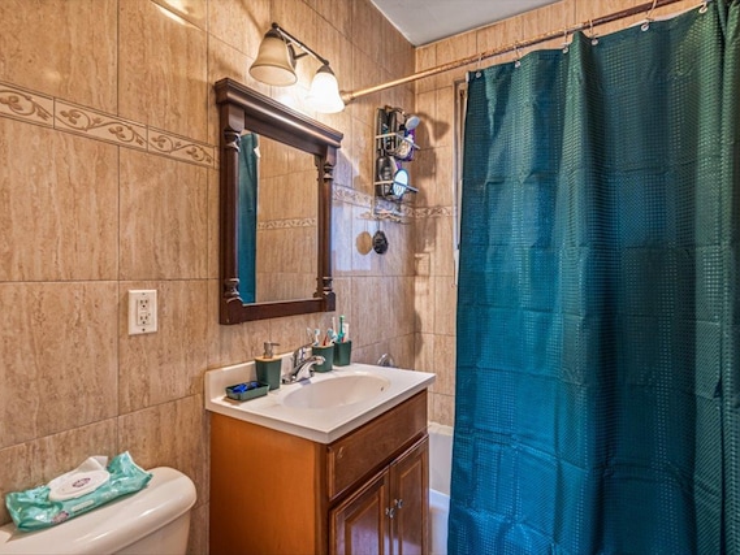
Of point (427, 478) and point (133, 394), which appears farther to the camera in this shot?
point (427, 478)

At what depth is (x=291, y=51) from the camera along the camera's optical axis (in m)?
1.51

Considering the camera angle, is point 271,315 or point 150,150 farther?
point 271,315

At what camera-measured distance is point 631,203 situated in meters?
1.19

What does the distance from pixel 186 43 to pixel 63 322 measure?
2.87ft

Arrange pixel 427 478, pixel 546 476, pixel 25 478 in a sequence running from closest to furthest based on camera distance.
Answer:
1. pixel 25 478
2. pixel 546 476
3. pixel 427 478

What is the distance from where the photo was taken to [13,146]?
88 centimetres

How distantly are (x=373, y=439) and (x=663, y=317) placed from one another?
38.4 inches

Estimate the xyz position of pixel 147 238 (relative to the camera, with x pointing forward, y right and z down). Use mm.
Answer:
(1103, -619, -109)

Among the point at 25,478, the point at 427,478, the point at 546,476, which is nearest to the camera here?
the point at 25,478

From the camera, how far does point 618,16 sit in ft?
3.94

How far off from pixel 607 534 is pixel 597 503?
117 mm

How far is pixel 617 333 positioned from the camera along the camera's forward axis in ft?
3.96

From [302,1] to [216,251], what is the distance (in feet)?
3.74

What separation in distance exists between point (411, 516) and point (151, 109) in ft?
5.26

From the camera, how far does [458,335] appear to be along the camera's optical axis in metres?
1.52

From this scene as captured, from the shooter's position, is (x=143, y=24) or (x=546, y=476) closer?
(x=143, y=24)

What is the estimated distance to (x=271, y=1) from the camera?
147cm

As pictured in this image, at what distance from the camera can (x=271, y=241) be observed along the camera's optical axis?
1.48m

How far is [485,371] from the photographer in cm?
147

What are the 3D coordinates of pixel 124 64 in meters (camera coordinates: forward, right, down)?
(1.05, -0.65, -0.57)

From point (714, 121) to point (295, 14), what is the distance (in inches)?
59.6

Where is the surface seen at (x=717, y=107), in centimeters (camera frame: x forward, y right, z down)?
(100, 95, -46)
